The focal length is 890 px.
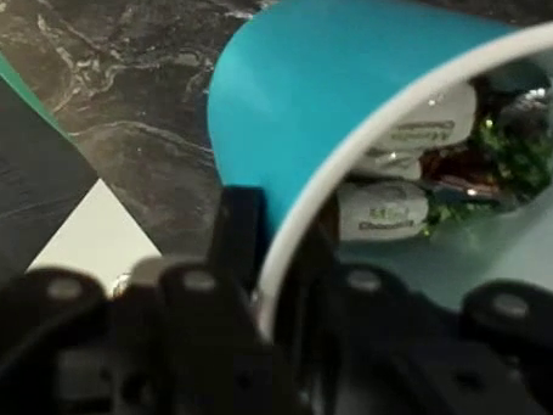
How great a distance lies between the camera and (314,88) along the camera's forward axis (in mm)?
166

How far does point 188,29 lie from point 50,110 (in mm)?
142

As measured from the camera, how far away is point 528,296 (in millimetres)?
134

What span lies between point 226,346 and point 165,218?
51.1cm

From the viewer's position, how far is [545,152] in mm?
237

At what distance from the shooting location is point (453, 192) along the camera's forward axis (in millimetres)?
243

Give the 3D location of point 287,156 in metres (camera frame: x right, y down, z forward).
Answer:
(0.001, -0.009, 0.158)

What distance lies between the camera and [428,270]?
23.9cm

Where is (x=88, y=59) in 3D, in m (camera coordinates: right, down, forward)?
(-0.115, -0.091, 0.537)

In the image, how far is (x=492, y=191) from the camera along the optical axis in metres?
0.242

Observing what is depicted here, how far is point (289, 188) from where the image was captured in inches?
5.96

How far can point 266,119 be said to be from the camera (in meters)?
0.176

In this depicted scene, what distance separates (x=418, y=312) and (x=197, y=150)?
43.3 centimetres

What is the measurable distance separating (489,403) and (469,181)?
0.145 meters

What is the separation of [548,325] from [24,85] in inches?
20.53

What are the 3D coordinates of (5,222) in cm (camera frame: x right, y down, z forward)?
(-67.7, 4.1, 217.1)

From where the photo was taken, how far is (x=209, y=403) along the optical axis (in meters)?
0.096
